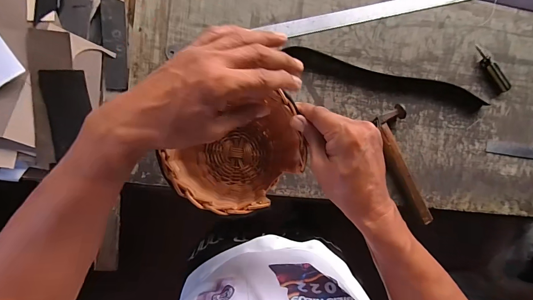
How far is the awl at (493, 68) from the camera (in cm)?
63.1
